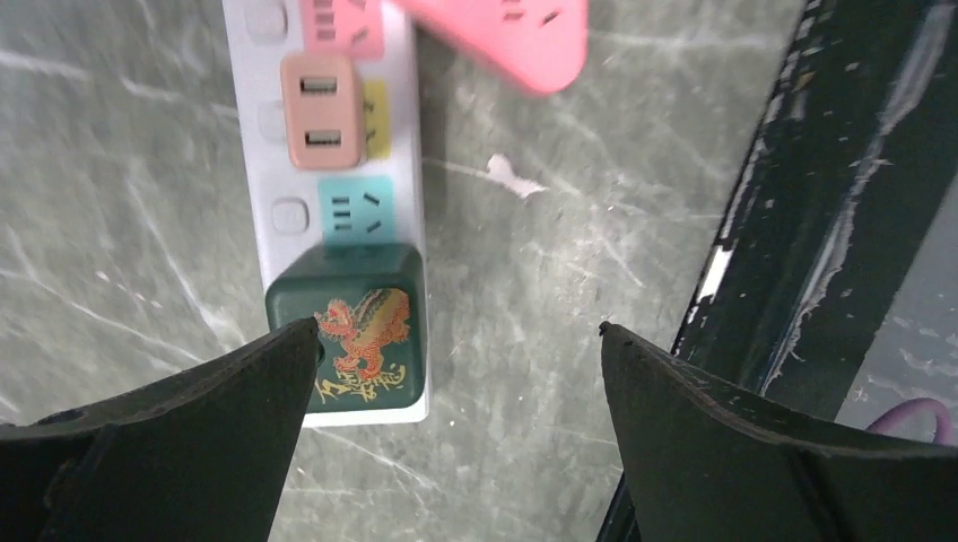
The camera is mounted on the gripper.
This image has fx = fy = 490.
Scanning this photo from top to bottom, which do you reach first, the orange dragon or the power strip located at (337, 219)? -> the power strip
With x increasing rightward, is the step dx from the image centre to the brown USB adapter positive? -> no
